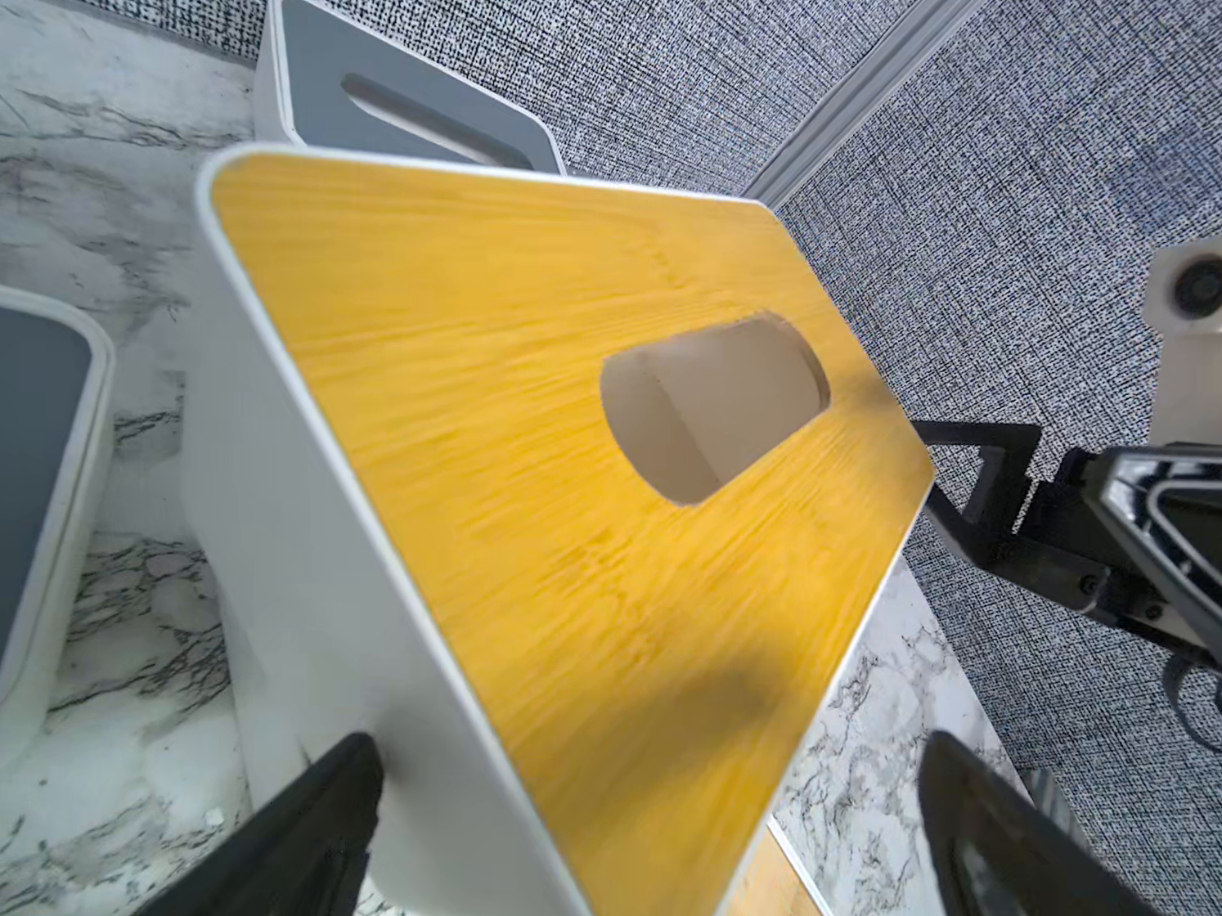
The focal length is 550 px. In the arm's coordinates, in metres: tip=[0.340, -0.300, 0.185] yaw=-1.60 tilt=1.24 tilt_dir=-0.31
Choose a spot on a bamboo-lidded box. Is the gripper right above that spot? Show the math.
Bamboo-lidded box: pixel (559, 467)
Spot straight below the gripper: (639, 758)
Gap right in the picture ~ -0.030 m
Gap up in the picture ~ 0.036 m
Picture right, in the arm's axes = (cos(yaw), sin(yaw)) = (cos(-1.60), sin(-1.60)) = (-0.029, -1.000)
Picture up, in the arm's axes = (-sin(yaw), cos(yaw)) = (1.000, -0.029)
Move = gap right * picture right + gap up * picture up = -0.030 * (-0.029, -1.000) + 0.036 * (1.000, -0.029) = (0.037, 0.029) m
New position = tip + move = (0.340, -0.300) + (0.037, 0.029) = (0.377, -0.271) m
Length of the move = sqrt(0.037**2 + 0.029**2) = 0.047 m
Lined up (within 0.02 m)? 0.047 >= 0.02, so no
